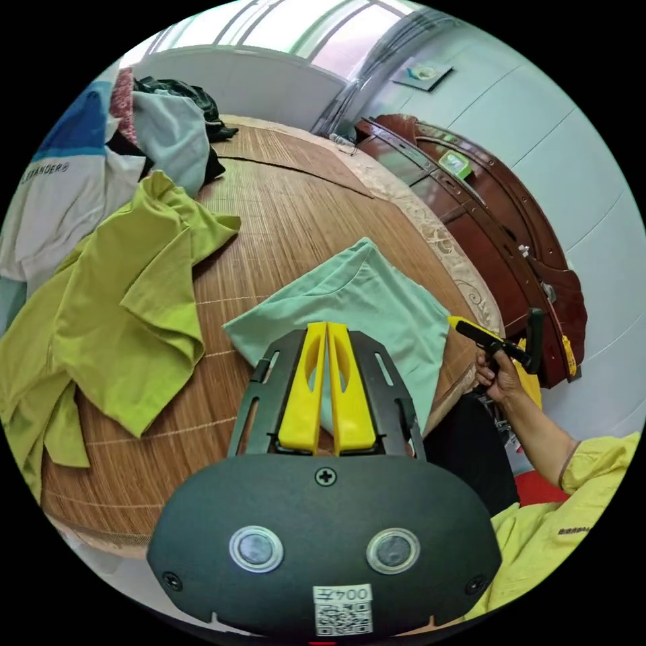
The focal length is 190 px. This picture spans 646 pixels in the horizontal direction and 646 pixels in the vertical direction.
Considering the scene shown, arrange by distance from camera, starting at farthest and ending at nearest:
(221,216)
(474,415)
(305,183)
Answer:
1. (305,183)
2. (474,415)
3. (221,216)

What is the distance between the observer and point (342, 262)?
0.599m

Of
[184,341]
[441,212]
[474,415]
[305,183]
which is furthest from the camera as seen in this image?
[441,212]

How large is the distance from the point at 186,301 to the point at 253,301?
15.6 centimetres

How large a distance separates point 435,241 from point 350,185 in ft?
2.780

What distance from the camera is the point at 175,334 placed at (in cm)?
28.7

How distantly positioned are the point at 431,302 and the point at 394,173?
2.053 m

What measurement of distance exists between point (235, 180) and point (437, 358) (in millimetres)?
1116

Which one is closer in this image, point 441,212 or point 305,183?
point 305,183

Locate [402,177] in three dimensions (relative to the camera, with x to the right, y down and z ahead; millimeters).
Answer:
(881, -1784, 1699)

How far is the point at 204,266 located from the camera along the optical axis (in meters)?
0.409

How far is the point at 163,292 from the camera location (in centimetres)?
29.3

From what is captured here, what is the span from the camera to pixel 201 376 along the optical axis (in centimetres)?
31.0

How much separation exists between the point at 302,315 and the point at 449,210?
1.987 m

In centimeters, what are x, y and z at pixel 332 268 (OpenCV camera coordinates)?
(1.7, -18.6, 56.8)

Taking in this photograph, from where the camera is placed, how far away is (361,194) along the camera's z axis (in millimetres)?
1166

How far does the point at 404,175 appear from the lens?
5.509ft

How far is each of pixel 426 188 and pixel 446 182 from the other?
0.241 metres

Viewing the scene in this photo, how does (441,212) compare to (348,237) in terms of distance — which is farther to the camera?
(441,212)

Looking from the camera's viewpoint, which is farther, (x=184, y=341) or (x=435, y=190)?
(x=435, y=190)

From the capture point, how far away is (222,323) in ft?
1.233

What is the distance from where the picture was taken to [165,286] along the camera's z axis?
29.6 centimetres

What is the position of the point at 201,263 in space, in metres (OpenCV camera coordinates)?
(-0.325, -0.169, 0.409)
